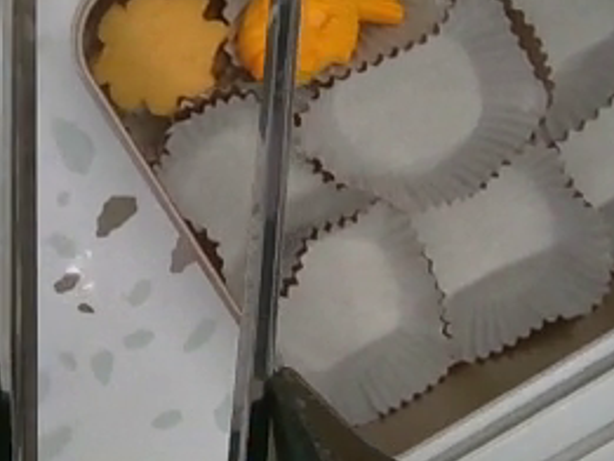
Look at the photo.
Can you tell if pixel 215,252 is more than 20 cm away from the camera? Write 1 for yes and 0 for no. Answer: 1
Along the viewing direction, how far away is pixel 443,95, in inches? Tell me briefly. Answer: In camera coordinates, pixel 443,95 has a depth of 13.4 in.
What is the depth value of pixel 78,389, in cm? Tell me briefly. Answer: Along the camera's viewing axis, pixel 78,389 is 34.5 cm out.
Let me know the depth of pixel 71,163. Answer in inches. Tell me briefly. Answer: Pixel 71,163 has a depth from the camera of 12.6 in.
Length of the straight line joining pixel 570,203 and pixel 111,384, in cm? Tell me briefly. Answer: Measured in 3D, the distance from pixel 570,203 to pixel 111,384 is 18.1 cm.
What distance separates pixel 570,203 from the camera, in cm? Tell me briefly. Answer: Pixel 570,203 sits 33.9 cm from the camera.
